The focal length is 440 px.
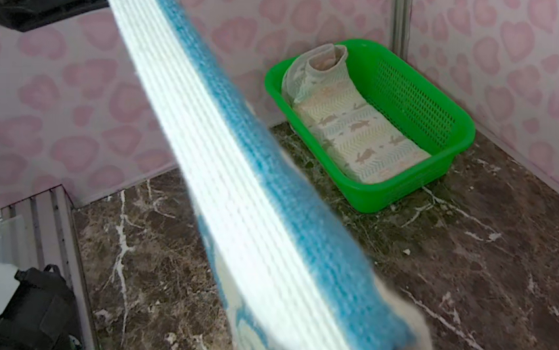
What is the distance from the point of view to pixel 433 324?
1.946ft

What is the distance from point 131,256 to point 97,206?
13.3cm

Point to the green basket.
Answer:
(449, 131)

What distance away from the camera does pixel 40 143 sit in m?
0.801

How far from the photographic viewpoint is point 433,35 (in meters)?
0.887

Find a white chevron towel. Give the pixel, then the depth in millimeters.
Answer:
(354, 138), 792 millimeters

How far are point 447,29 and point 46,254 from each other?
79.1 centimetres

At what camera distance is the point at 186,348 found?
2.071 feet

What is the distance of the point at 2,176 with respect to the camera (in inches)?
31.93

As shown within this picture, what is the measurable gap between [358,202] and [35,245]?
1.641 ft

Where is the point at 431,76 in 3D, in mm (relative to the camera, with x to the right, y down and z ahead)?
(349, -210, 952)

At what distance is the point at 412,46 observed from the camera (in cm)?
96.6

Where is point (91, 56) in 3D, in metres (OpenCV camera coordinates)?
(-0.289, -0.181, 0.747)

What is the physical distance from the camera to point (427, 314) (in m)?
0.603

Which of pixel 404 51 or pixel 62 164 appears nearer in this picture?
pixel 62 164

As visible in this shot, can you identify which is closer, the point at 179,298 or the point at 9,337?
the point at 9,337

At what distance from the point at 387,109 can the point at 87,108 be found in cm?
54.2

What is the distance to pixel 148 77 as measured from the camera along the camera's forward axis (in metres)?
0.117

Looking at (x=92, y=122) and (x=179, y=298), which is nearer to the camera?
(x=179, y=298)
